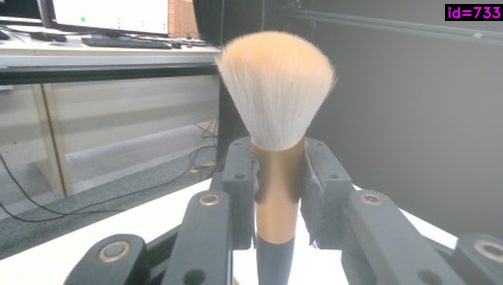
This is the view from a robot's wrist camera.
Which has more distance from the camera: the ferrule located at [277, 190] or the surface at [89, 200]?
The surface at [89, 200].

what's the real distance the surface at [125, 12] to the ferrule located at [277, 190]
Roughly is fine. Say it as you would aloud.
One thousand six hundred eighty-three millimetres.

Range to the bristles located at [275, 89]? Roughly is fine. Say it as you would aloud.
Seventy-seven millimetres.

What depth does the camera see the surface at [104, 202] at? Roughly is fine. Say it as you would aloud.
One thousand three hundred fifty-one millimetres.

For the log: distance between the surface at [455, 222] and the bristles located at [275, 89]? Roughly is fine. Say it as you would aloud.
One thousand two hundred eighty-seven millimetres.

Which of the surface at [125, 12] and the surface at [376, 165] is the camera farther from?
The surface at [125, 12].

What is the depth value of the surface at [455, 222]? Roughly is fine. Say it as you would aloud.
One thousand sixteen millimetres.

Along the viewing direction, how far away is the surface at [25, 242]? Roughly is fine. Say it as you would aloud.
One thousand seventy millimetres.

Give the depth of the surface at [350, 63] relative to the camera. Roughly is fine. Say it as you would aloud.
One thousand one hundred thirty-two millimetres.

